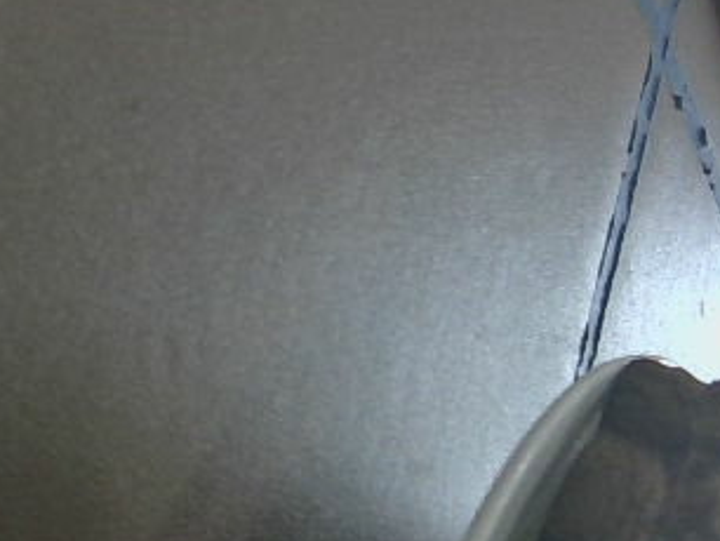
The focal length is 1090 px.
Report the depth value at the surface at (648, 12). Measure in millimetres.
301 mm
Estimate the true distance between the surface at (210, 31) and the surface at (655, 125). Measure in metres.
0.186 m
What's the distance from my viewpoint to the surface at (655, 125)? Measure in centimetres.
30.7 cm
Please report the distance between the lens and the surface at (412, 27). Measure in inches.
7.7 in
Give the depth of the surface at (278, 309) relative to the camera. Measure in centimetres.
16.5 cm
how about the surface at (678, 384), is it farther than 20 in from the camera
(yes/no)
no
